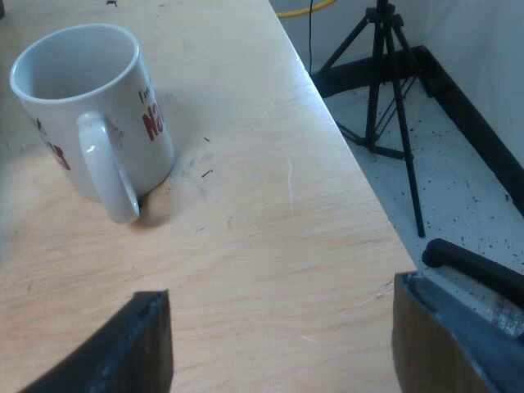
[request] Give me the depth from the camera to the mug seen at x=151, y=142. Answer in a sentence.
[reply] Seen from the camera, the mug seen at x=151, y=142 lies at a depth of 13.5 inches.
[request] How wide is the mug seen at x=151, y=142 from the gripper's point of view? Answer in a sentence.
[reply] Edge to edge, the mug seen at x=151, y=142 spans 3.0 inches.
